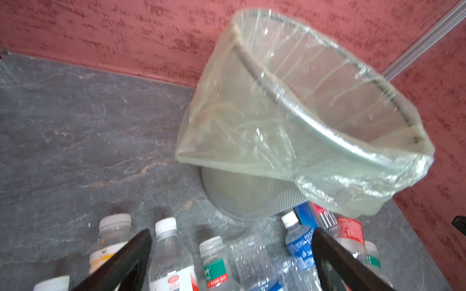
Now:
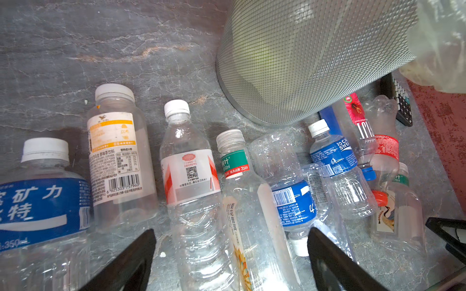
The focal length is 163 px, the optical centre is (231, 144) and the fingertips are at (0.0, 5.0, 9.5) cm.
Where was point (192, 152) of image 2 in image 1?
[176, 273]
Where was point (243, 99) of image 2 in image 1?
[223, 202]
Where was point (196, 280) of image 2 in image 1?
out of view
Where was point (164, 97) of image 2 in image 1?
[156, 208]
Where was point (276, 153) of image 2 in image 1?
[250, 259]
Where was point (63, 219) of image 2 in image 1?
out of view
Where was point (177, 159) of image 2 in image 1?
[163, 282]
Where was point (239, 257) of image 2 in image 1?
out of view
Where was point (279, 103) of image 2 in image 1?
[255, 207]
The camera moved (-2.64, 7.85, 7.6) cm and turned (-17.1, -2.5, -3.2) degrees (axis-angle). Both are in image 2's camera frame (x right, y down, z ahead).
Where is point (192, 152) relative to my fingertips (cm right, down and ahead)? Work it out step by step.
Match in image 1: (176, 273)
Lens distortion: small, but non-square pixels can throw off triangulation
Estimated depth: about 18.4 cm
Right of the camera = (x - centre x) * depth / focal length = (192 - 231) * 18.4 / 163 = -4.4 cm
Down from the camera = (y - centre y) * depth / focal length = (152 - 144) * 18.4 / 163 = 0.9 cm
Offset = (right, down, depth) - fingertips = (-4.4, 0.9, 18.4) - (0.0, 5.0, 9.5) = (-4.4, -4.1, 8.9) cm
Is that point where the fingertips would close? no
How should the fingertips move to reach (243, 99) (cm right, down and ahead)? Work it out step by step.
Match in image 1: (223, 202)
Lens distortion: small, but non-square pixels can throw off triangulation
Estimated depth: about 28.1 cm
Right of the camera: about 2.2 cm
Down from the camera: about -7.2 cm
Offset = (right, down, depth) - fingertips = (2.2, -7.2, 28.1) - (0.0, 5.0, 9.5) = (2.2, -12.2, 18.6) cm
Is that point where the fingertips would close? no
